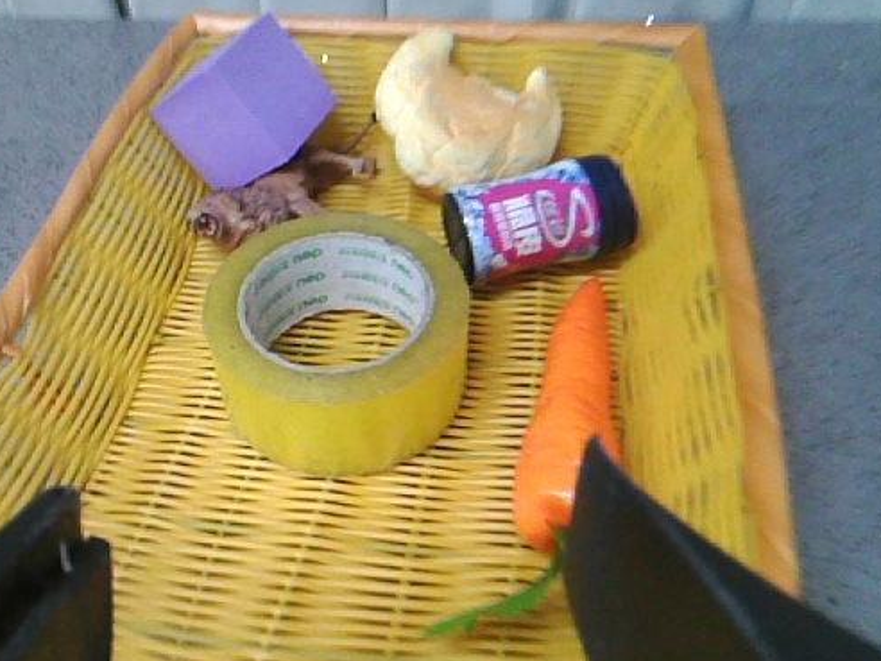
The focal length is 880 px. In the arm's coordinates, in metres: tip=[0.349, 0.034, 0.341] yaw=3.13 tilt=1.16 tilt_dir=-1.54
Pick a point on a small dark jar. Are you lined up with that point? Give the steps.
Small dark jar: pixel (543, 219)
Spot straight below the gripper: below the picture
Error right in the picture ≈ 0.083 m
Error up in the picture ≈ 0.248 m
Picture right, in the arm's axes = (cos(yaw), sin(yaw)) = (cos(3.13), sin(3.13)) = (-1.000, 0.012)
Picture up, in the arm's axes = (-sin(yaw), cos(yaw)) = (-0.012, -1.000)
Move = error right × picture right + error up × picture up = 0.083 × (-1.000, 0.012) + 0.248 × (-0.012, -1.000) = (-0.086, -0.247) m
Target = tip + move = (0.349, 0.034) + (-0.086, -0.247) = (0.263, -0.213) m
Distance to move = √((-0.086)² + (-0.247)²) = 0.262 m
Lined up (within 0.02 m)? 0.262 ≥ 0.02, so no
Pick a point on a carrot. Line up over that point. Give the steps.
Carrot: pixel (570, 403)
Spot straight below the gripper: below the picture
Error right in the picture ≈ 0.076 m
Error up in the picture ≈ 0.152 m
Picture right, in the arm's axes = (cos(yaw), sin(yaw)) = (cos(3.13), sin(3.13)) = (-1.000, 0.012)
Picture up, in the arm's axes = (-sin(yaw), cos(yaw)) = (-0.012, -1.000)
Move = error right × picture right + error up × picture up = 0.076 × (-1.000, 0.012) + 0.152 × (-0.012, -1.000) = (-0.078, -0.151) m
Target = tip + move = (0.349, 0.034) + (-0.078, -0.151) = (0.271, -0.117) m
Distance to move = √((-0.078)² + (-0.151)²) = 0.170 m
Lined up to begin with (within 0.02 m)? 0.170 ≥ 0.02, so no
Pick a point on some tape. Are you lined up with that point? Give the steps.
Tape: pixel (337, 343)
Spot straight below the gripper: below the picture
Error right in the picture ≈ -0.015 m
Error up in the picture ≈ 0.224 m
Picture right, in the arm's axes = (cos(yaw), sin(yaw)) = (cos(3.13), sin(3.13)) = (-1.000, 0.012)
Picture up, in the arm's axes = (-sin(yaw), cos(yaw)) = (-0.012, -1.000)
Move = error right × picture right + error up × picture up = -0.015 × (-1.000, 0.012) + 0.224 × (-0.012, -1.000) = (0.012, -0.224) m
Target = tip + move = (0.349, 0.034) + (0.012, -0.224) = (0.361, -0.190) m
Distance to move = √(0.012² + (-0.224)²) = 0.224 m
Lined up (within 0.02 m)? 0.224 ≥ 0.02, so no
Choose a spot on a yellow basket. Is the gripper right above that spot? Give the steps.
Yellow basket: pixel (17, 296)
Spot straight below the gripper: below the picture
Error right in the picture ≈ -0.147 m
Error up in the picture ≈ 0.211 m
Picture right, in the arm's axes = (cos(yaw), sin(yaw)) = (cos(3.13), sin(3.13)) = (-1.000, 0.012)
Picture up, in the arm's axes = (-sin(yaw), cos(yaw)) = (-0.012, -1.000)
Move = error right × picture right + error up × picture up = -0.147 × (-1.000, 0.012) + 0.211 × (-0.012, -1.000) = (0.144, -0.213) m
Target = tip + move = (0.349, 0.034) + (0.144, -0.213) = (0.493, -0.179) m
Distance to move = √(0.144² + (-0.213)²) = 0.257 m
Lined up (within 0.02 m)? 0.257 ≥ 0.02, so no
